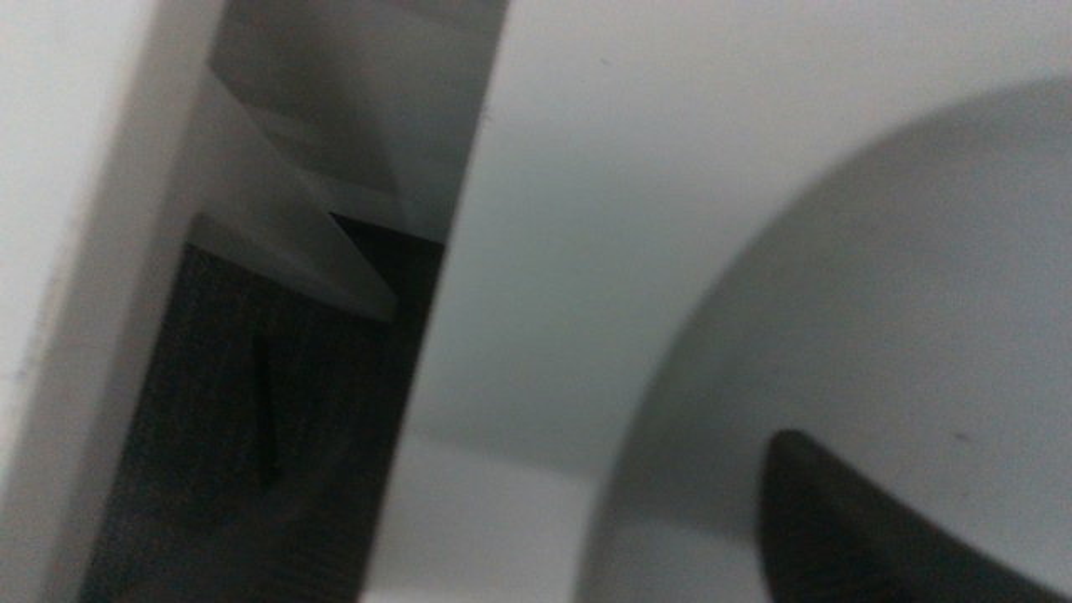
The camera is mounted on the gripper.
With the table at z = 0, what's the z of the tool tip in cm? 1.5
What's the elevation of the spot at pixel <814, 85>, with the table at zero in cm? 0.0
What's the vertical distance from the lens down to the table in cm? 13.4
